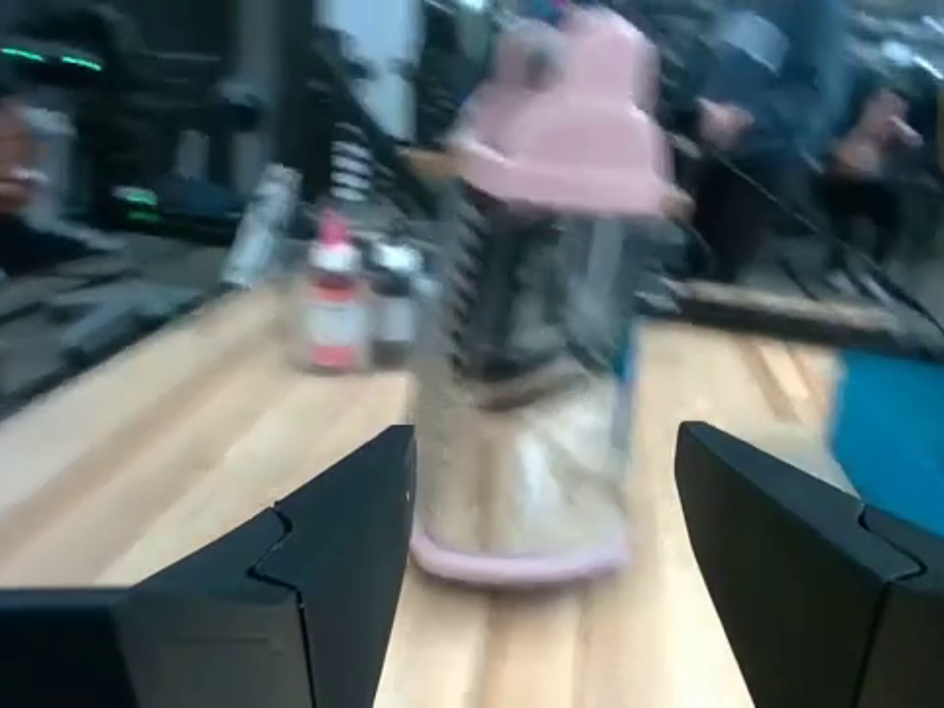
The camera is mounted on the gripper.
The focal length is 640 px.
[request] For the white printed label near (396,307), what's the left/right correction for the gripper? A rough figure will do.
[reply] left by 0.09 m
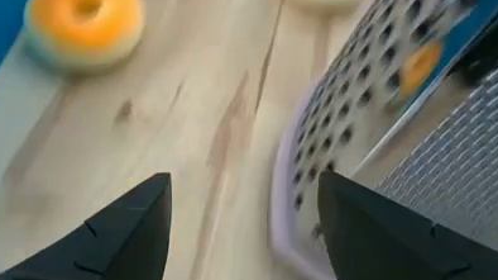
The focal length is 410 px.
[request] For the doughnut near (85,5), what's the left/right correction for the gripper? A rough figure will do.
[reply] left by 0.10 m
